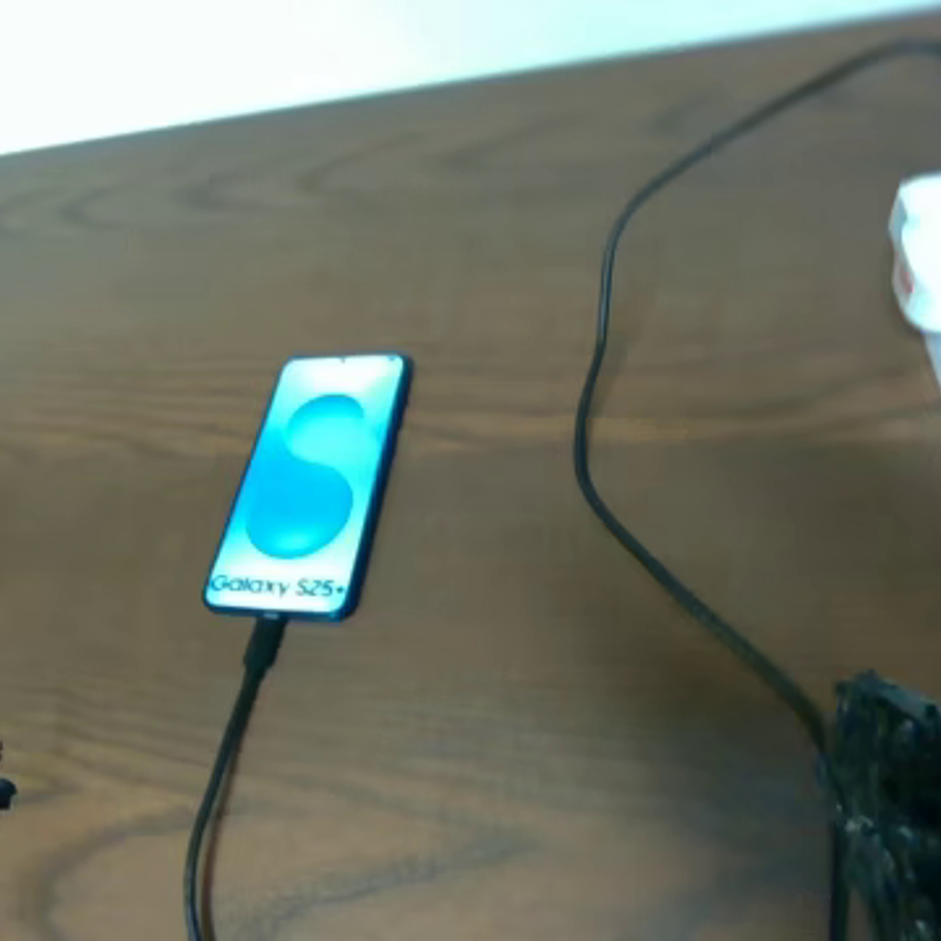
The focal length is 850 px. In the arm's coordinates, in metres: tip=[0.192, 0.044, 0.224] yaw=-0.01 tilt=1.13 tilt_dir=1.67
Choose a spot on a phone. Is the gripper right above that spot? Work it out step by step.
Phone: at (291, 552)
Where the gripper would land: below the picture
Error right in the picture ≈ -0.093 m
Error up in the picture ≈ 0.191 m
Picture right, in the arm's axes = (cos(yaw), sin(yaw)) = (cos(-0.01), sin(-0.01)) = (1.000, -0.010)
Picture up, in the arm's axes = (-sin(yaw), cos(yaw)) = (0.010, 1.000)
Move = error right * picture right + error up * picture up = -0.093 * (1.000, -0.010) + 0.191 * (0.010, 1.000) = (-0.091, 0.192) m
Target = tip + move = (0.192, 0.044) + (-0.091, 0.192) = (0.101, 0.236) m
Distance to move = sqrt((-0.091)^2 + 0.192^2) = 0.212 m
Lined up (within 0.02 m)? 0.212 >= 0.02, so no
